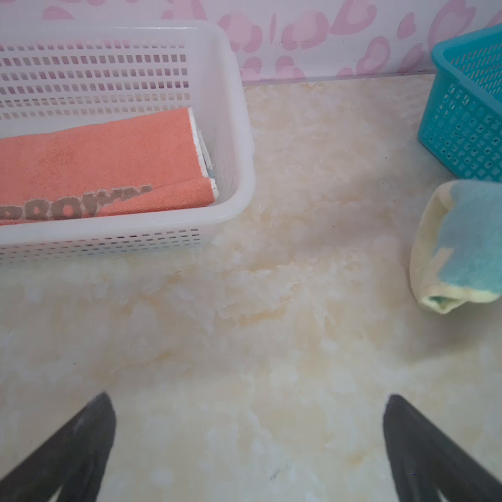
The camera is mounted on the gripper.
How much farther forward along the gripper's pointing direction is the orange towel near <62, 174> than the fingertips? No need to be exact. 22 centimetres
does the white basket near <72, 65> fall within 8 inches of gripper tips No
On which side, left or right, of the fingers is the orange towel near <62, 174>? Left
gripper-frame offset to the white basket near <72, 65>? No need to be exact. Left 20 centimetres; up 12 centimetres; forward 32 centimetres
